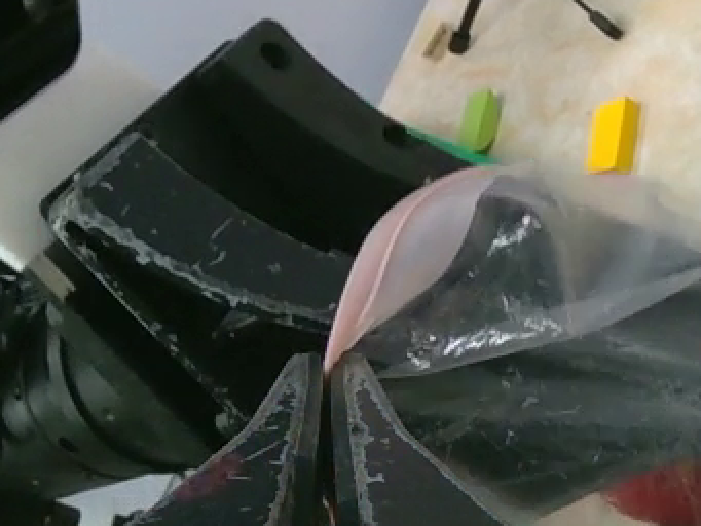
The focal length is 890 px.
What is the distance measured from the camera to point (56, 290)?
16.4 cm

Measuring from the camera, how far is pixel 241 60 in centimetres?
17.9

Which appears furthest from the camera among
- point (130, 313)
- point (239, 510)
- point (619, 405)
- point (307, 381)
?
point (130, 313)

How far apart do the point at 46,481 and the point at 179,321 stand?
0.107 metres

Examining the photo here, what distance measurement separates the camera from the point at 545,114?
24.07 inches

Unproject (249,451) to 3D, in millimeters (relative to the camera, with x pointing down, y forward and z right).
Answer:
(21, 100, -11)

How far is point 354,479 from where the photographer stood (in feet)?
0.303

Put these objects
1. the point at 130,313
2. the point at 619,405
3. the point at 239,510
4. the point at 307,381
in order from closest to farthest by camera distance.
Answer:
the point at 239,510 → the point at 307,381 → the point at 619,405 → the point at 130,313

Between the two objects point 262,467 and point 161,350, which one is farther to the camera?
point 161,350

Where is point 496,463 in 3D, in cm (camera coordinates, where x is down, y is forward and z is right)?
(3.3, 14.9, 2.4)

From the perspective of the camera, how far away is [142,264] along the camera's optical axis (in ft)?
0.501

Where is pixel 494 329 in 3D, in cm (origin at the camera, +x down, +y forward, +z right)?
(1.1, 14.8, 2.4)

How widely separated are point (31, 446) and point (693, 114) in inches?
15.77

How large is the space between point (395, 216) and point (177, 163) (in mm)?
47

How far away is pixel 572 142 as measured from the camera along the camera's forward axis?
0.572 metres

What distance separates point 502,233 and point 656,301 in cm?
2.9

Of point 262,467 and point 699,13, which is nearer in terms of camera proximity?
point 262,467

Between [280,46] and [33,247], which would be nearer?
[33,247]

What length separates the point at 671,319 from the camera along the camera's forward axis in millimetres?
155

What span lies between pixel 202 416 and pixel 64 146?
60 millimetres

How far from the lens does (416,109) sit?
0.776m

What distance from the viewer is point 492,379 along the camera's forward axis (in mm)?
149
